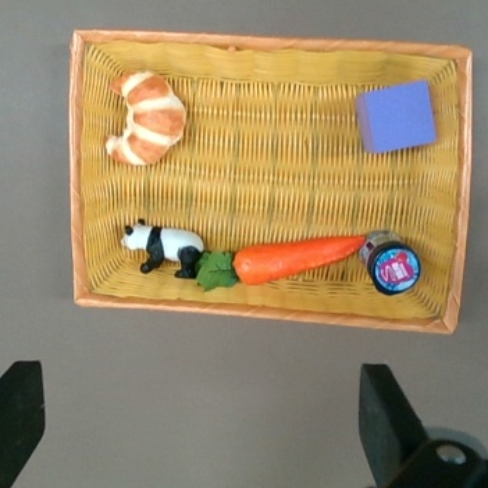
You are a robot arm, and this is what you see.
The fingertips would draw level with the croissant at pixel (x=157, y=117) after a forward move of 40.0cm.
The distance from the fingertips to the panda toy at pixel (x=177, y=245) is 42.2cm.
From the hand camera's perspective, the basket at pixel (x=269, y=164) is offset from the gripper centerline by 5.4cm up.
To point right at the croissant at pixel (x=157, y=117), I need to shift 7.0cm left and 10.4cm up.
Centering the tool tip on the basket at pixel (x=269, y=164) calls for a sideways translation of 4.7cm right.
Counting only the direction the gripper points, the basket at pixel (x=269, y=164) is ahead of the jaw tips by 44.0cm.
